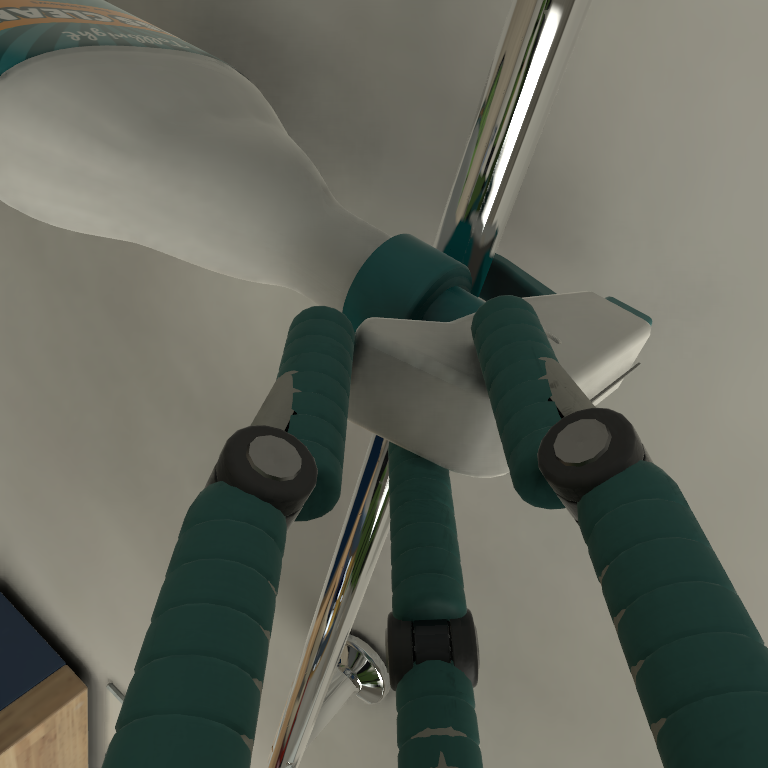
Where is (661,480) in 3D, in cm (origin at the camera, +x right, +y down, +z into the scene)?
(3.5, 1.2, 8.0)

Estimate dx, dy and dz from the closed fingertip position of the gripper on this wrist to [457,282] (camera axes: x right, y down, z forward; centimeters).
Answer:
(1.2, -3.0, 3.0)

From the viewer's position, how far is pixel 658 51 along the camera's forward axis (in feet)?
0.647

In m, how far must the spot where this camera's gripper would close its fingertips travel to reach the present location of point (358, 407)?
0.014

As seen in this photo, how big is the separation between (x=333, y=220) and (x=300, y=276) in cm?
1.7

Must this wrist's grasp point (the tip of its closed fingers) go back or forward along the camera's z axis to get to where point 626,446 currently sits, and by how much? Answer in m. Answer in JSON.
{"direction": "back", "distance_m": 0.048}

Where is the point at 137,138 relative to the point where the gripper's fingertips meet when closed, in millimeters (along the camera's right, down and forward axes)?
(-74, -70, 40)

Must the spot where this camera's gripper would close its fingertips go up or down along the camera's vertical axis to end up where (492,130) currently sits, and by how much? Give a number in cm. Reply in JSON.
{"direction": "up", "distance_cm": 6.7}

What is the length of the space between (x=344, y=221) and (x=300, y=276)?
0.75 inches

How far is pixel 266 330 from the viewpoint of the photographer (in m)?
0.342

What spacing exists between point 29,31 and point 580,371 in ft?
0.602

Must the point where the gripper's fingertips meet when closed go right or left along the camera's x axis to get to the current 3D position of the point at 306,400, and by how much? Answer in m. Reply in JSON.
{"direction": "left", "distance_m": 0.020}

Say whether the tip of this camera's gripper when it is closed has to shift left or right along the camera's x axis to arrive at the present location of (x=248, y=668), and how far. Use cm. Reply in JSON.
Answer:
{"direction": "left", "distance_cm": 2.1}

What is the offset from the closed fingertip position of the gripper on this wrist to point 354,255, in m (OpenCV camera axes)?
(-0.014, -0.037, 0.031)

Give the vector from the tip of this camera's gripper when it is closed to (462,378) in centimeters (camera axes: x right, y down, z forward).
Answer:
(0.9, -0.5, -0.5)

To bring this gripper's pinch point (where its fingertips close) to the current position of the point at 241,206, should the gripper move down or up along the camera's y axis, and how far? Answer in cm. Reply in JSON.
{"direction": "up", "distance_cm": 5.2}

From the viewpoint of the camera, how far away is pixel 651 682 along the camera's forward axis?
2.48 inches

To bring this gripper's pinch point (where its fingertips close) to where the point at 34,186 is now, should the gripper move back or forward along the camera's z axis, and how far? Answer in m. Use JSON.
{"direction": "forward", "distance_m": 0.046}

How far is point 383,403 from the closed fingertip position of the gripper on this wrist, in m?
0.008

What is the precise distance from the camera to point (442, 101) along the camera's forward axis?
0.795 ft
